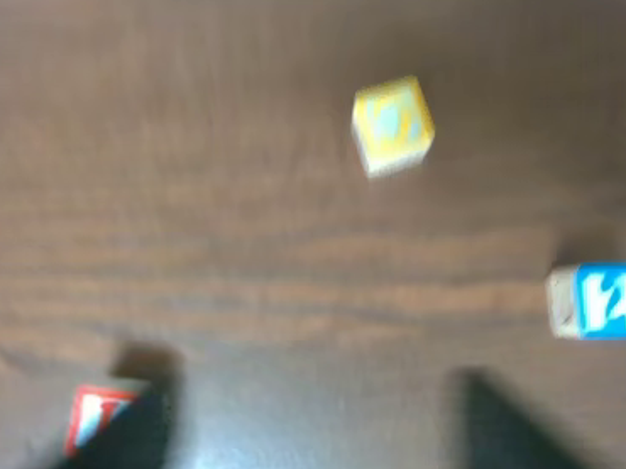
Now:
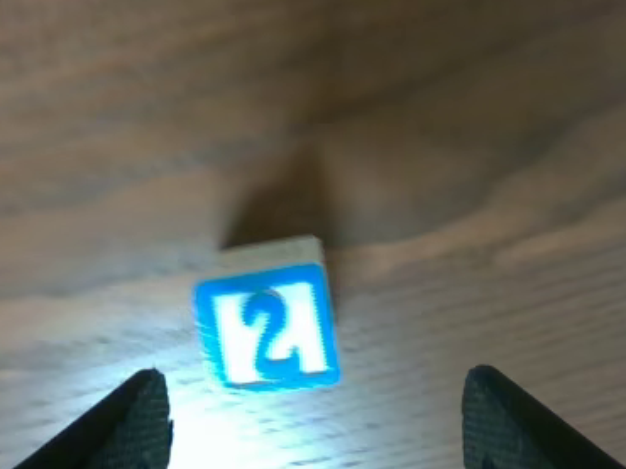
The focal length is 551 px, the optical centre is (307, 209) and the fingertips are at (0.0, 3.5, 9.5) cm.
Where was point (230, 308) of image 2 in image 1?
[594, 283]
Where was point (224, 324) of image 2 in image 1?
[588, 292]
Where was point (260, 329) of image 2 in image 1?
[608, 297]
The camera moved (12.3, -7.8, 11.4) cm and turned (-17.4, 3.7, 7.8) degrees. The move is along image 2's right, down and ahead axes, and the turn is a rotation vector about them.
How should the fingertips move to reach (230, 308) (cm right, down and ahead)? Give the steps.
Same point in image 1: (594, 283)
Lens distortion: small
With the camera's turn undone = (594, 283) rotated by (17.4, -3.7, -7.8) degrees = (550, 78)
Disparity in x = 550 − 230 = 320 px
Pixels from centre = 550 − 307 = 243 px
Depth = (focal length × move right − pixels from centre × move ahead) / disparity = (551 × 12.3 − 243 × 11.4) / 320 = (6777.3 − 2770.2) / 320 = 4007.1 / 320 = 12.5 cm
Right of the camera = (x − centre x) × depth / focal length = (230 − 307) × 12.5 / 551 = -1.7 cm
Down from the camera = (y − centre y) × depth / focal length = (308 − 209) × 12.5 / 551 = 2.2 cm
Offset = (right, down, depth) − fingertips = (-1.7, 2.2, 12.5) − (0.0, 3.5, 9.5) = (-1.7, -1.3, 3.0) cm
If I closed now, would that point be between the fingertips? no
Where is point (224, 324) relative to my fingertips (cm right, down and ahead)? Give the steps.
Same point in image 1: (588, 292)
Lens distortion: small
With the camera's turn undone = (588, 292) rotated by (17.4, -3.7, -7.8) degrees = (544, 88)
Disparity in x = 544 − 224 = 320 px
Pixels from centre = 544 − 307 = 237 px
Depth = (focal length × move right − pixels from centre × move ahead) / disparity = (551 × 12.3 − 237 × 11.4) / 320 = (6777.3 − 2701.8) / 320 = 4075.5 / 320 = 12.7 cm
Right of the camera = (x − centre x) × depth / focal length = (224 − 307) × 12.7 / 551 = -1.9 cm
Down from the camera = (y − centre y) × depth / focal length = (324 − 209) × 12.7 / 551 = 2.7 cm
Offset = (right, down, depth) − fingertips = (-1.9, 2.7, 12.7) − (0.0, 3.5, 9.5) = (-1.9, -0.8, 3.2) cm
If I closed now, would that point be between the fingertips? no
